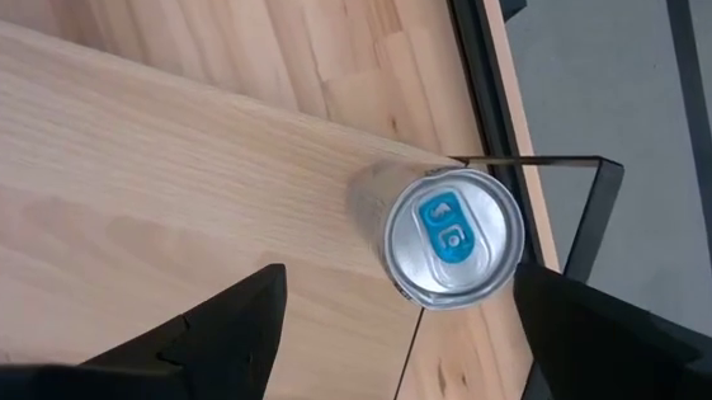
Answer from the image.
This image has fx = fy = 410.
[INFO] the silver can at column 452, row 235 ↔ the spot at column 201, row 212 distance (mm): 184
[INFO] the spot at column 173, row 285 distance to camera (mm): 273
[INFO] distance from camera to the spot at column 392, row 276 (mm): 148
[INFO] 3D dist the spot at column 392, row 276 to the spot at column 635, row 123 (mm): 1428
